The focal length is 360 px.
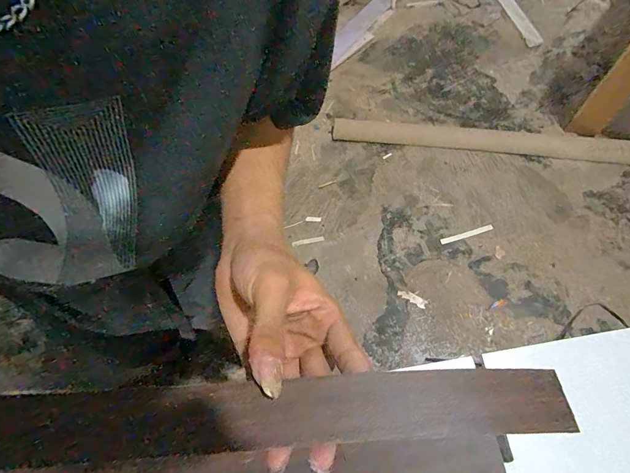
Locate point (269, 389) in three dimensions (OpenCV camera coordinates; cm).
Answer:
(-2.3, 8.1, 19.7)

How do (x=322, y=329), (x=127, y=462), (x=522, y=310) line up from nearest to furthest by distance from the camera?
1. (x=322, y=329)
2. (x=127, y=462)
3. (x=522, y=310)

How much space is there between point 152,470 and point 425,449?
0.526 meters

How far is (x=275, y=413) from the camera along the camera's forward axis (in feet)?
0.651

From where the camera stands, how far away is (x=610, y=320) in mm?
1104

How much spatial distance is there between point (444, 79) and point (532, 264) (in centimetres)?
92.1

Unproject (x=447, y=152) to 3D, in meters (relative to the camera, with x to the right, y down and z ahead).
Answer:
(0.546, -0.343, 1.437)

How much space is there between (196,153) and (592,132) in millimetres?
1738

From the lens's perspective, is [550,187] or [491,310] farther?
[550,187]

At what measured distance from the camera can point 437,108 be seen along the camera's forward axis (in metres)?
1.562

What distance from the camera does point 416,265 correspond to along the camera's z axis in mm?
1301

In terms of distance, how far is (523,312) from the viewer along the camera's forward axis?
116.9cm

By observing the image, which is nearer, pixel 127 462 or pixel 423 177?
pixel 127 462

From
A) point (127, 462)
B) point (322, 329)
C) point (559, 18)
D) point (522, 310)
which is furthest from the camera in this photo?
point (559, 18)

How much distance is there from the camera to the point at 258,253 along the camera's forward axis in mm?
246

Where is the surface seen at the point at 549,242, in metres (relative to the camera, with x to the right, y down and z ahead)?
(0.859, 0.021, 1.241)

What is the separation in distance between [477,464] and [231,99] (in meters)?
0.734

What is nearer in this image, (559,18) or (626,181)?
(626,181)

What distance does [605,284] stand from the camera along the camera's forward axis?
1.165 metres

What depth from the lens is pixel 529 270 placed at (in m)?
1.228

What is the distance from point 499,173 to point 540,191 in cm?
17.3

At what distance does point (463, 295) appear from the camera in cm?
123.7

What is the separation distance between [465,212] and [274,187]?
3.870 feet
